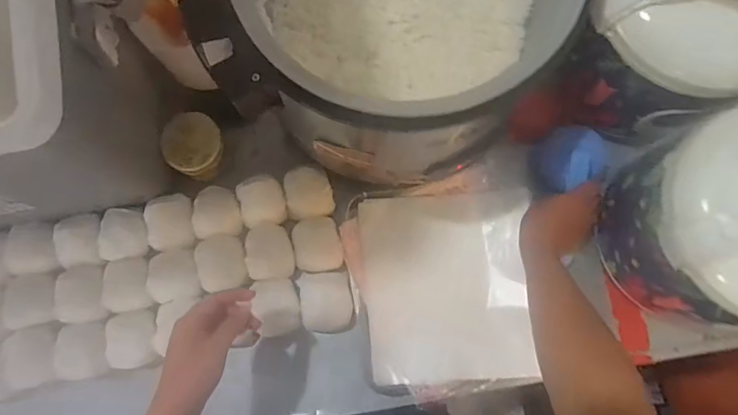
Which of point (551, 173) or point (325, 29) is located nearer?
point (325, 29)

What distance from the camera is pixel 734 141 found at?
525 mm

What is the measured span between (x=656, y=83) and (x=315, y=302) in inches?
20.78

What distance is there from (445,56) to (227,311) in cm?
41.7

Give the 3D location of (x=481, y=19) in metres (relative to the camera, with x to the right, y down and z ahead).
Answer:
(0.140, -0.235, 0.595)

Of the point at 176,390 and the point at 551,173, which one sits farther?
the point at 551,173

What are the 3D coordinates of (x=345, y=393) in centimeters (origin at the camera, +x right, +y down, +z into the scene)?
(-3.5, 27.3, 68.9)

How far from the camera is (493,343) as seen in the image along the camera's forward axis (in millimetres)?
670

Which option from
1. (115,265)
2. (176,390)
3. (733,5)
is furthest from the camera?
(115,265)

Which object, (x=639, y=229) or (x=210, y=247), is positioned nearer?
(x=639, y=229)

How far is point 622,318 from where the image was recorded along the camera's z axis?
69.9cm

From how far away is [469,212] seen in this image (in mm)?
720

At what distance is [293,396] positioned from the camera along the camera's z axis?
675 millimetres

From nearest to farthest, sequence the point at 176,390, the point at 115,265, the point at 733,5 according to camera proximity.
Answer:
the point at 176,390
the point at 733,5
the point at 115,265

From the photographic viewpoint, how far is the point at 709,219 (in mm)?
501

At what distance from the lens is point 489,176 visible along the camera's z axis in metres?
0.721

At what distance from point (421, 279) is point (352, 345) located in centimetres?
14.3

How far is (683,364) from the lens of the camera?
1316mm

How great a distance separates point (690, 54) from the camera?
0.574 meters

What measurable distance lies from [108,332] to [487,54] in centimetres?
63.5

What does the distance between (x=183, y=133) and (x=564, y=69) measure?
54.3 centimetres

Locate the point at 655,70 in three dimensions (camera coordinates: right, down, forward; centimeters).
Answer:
(34.7, -16.6, 58.2)

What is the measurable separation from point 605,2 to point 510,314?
1.372 ft
